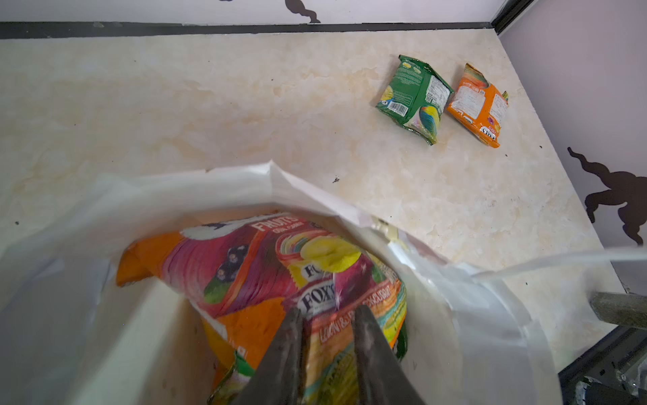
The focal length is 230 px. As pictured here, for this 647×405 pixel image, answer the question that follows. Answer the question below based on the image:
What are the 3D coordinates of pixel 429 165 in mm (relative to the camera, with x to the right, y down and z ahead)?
(202, -54, 442)

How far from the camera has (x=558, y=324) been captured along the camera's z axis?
0.42 meters

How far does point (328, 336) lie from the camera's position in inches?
3.62

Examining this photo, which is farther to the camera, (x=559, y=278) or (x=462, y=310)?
(x=559, y=278)

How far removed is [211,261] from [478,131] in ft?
1.78

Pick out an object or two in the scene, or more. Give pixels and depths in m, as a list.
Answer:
- green packet (414, 98): 0.433 m
- orange packet (478, 104): 0.481 m

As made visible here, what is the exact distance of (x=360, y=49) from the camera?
0.48 meters

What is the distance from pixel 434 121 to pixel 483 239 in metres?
0.23

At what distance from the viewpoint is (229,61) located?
397 mm

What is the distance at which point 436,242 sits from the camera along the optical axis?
400mm

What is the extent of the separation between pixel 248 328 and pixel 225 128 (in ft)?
1.10

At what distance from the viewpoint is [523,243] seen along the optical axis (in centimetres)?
44.8

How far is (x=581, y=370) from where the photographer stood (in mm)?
398

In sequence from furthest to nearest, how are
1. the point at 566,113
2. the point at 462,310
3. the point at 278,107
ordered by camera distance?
1. the point at 566,113
2. the point at 278,107
3. the point at 462,310

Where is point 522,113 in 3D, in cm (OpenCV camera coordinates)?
(48.2, -18.7, 55.5)

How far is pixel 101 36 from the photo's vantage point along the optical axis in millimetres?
358

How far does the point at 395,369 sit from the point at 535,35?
866 mm
